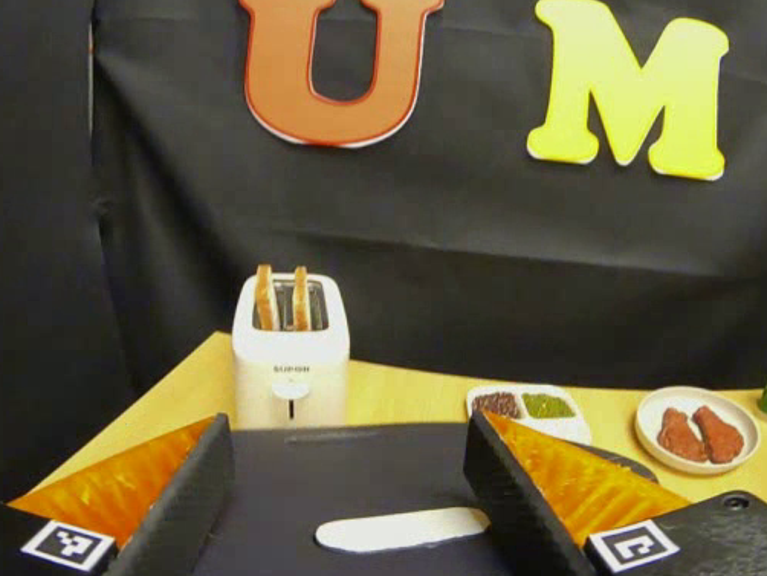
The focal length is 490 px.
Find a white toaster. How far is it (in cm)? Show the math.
Location: (291, 362)
Edge pixels: (233, 347), (349, 347)
Apparent size = 349 − 233 = 116 px
True size ≈ 11.6 cm
Distance from the camera = focal length × true size ÷ apparent size = 490 × 11.6 ÷ 116 = 49.0 cm
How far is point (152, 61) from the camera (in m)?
0.702
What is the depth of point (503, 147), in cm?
68.6
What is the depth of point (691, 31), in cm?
59.5
